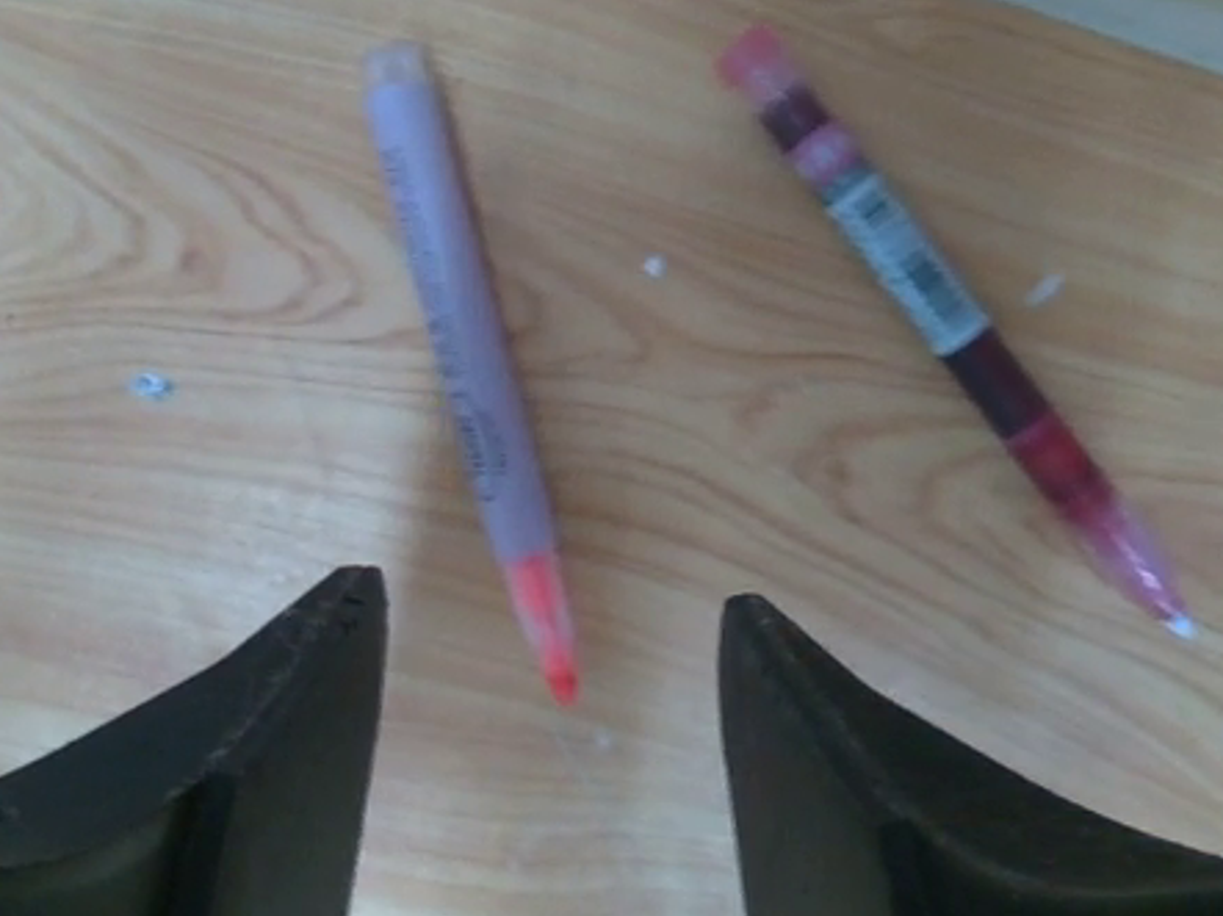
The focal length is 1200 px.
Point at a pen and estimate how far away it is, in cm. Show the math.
Position in the image: (889, 242)
Edges: (736, 40), (1192, 635)
Span in the image = sqrt((1192 - 736)^2 + (635 - 40)^2) = 750 px
Physical span ≈ 12.0 cm
Depth = focal length * physical span / span in the image = 1200 * 12.0 / 750 = 19.2 cm
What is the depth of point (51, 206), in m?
0.19
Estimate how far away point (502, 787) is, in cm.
19.8
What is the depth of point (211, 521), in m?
0.20
